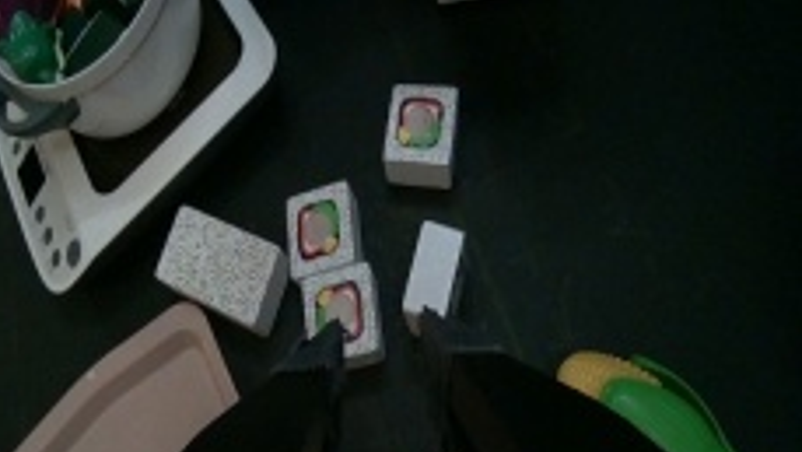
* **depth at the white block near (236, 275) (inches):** 12.0
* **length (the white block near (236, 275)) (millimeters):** 74
